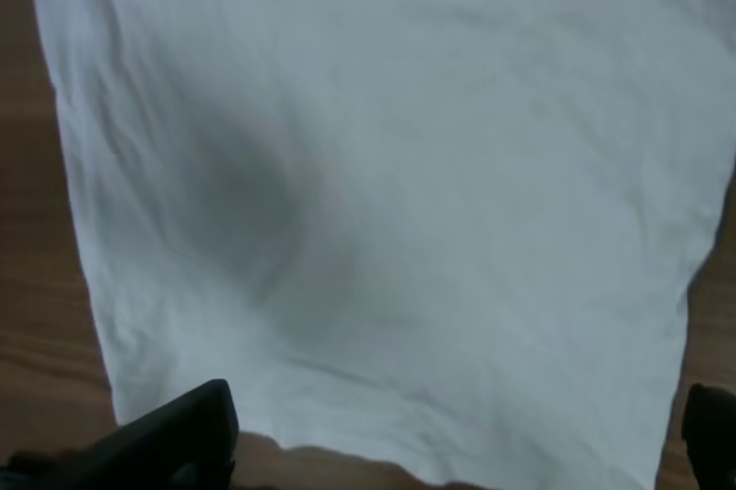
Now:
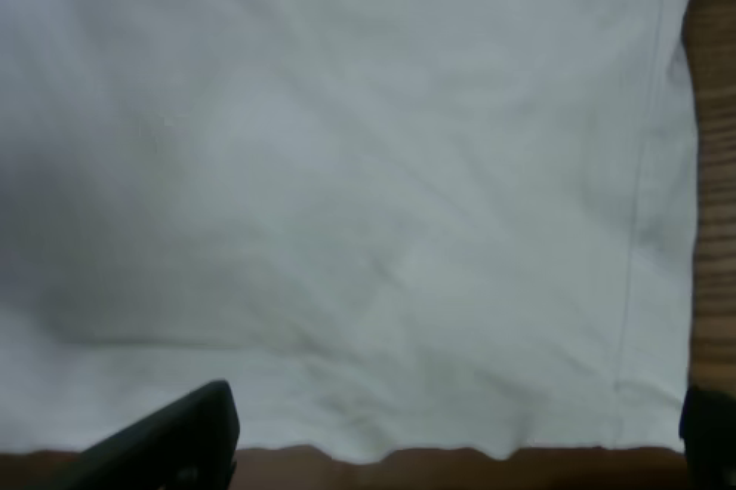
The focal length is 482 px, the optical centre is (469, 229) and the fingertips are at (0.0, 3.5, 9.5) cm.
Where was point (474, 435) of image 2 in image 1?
[509, 484]
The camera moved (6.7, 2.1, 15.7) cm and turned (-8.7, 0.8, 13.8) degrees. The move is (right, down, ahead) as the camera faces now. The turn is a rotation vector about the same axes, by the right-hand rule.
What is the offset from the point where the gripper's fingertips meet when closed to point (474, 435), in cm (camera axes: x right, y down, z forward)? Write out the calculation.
Same point in image 1: (509, 484)
Lens distortion: small
With the camera's turn undone = (509, 484) rotated by (8.7, -0.8, -13.8) degrees = (547, 382)
Disparity in x = 547 - 474 = 73 px
Pixels from centre = 547 - 469 = 78 px
Depth = (focal length * move right - pixels from centre * move ahead) / disparity = (482 * 6.7 - 78 * 15.7) / 73 = (3229.4 - 1224.6) / 73 = 2004.8 / 73 = 27.5 cm
Right of the camera = (x - centre x) * depth / focal length = (474 - 469) * 27.5 / 482 = 0.3 cm
Down from the camera = (y - centre y) * depth / focal length = (435 - 229) * 27.5 / 482 = 11.8 cm
Offset = (right, down, depth) - fingertips = (0.3, 11.8, 27.5) - (0.0, 3.5, 9.5) = (0.3, 8.3, 18.0) cm
Between the fingers? no
